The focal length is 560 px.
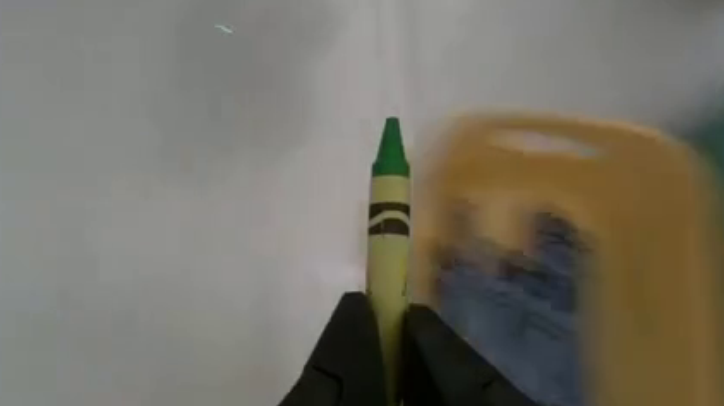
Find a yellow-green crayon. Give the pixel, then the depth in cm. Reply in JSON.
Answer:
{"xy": [386, 225], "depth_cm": 10.4}

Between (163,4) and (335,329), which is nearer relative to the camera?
(335,329)

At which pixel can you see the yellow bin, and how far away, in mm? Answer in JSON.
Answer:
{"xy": [580, 271], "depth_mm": 232}

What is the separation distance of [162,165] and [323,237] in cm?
7.5

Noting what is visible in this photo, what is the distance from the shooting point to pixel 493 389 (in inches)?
2.74

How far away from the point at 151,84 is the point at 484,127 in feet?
0.473

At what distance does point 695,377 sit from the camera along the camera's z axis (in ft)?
0.650

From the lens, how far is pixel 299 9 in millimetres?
266

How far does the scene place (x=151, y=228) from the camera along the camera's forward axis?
225 mm

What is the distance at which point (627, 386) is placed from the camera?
0.224 m

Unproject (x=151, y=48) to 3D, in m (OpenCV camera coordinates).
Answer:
(-0.094, -0.069, 0.247)

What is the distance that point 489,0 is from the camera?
0.284 m

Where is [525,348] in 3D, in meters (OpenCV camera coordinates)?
(0.065, 0.058, 0.219)

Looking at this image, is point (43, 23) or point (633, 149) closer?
point (633, 149)

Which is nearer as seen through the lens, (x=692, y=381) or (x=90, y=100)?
(x=692, y=381)

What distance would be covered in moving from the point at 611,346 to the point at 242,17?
0.708 feet

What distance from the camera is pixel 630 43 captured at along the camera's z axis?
29.0cm

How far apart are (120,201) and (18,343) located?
0.067 metres

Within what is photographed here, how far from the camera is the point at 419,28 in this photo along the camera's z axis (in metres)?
0.274
